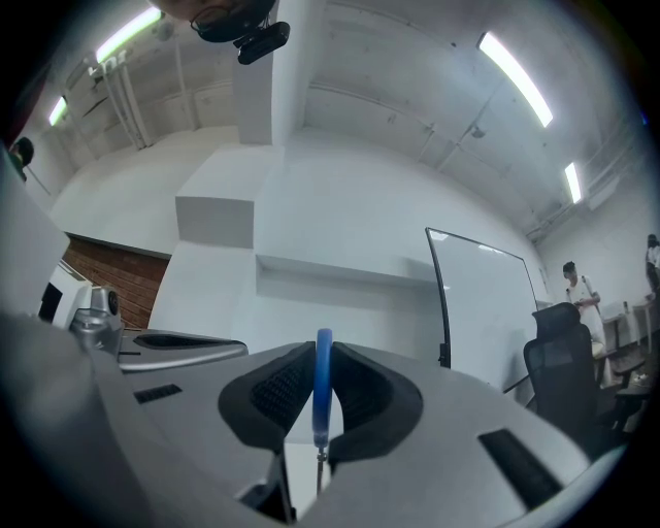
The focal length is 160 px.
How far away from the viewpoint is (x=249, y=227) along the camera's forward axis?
584mm

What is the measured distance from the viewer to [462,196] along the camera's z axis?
4.781ft

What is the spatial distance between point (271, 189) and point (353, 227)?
47.0 centimetres

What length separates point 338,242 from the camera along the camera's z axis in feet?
2.47

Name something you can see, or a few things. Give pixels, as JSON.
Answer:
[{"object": "scissors", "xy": [323, 381]}]

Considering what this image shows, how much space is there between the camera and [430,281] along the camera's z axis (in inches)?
30.62

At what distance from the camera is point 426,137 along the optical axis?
1.25 meters

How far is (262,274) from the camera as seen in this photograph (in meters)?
0.75

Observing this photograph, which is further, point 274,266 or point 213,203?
point 274,266

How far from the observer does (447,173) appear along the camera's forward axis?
1581mm

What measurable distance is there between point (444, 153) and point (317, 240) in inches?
77.56

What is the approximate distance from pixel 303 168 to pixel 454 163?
1.92 meters

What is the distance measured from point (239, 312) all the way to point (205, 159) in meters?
1.30

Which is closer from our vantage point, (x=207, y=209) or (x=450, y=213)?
(x=207, y=209)

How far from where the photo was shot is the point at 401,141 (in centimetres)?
136.7

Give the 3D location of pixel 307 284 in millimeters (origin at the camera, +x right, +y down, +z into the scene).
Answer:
(-107, 94, 784)

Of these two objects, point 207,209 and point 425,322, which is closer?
point 207,209

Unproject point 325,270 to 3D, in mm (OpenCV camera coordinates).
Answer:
(-16, 24, 744)
